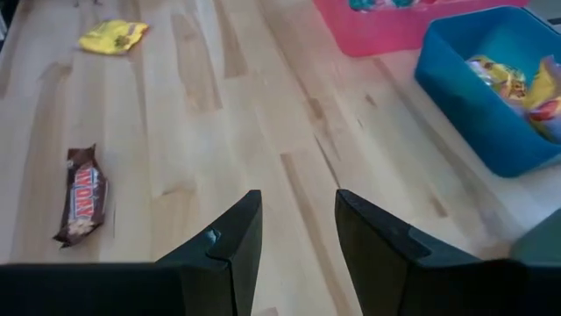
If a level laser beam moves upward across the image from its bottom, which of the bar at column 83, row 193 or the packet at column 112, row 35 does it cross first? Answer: The bar
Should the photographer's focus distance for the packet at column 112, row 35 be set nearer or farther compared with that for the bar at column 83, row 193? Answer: Farther
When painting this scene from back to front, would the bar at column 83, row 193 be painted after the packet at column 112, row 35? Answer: Yes
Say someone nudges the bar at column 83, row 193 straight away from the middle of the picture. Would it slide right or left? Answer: Left
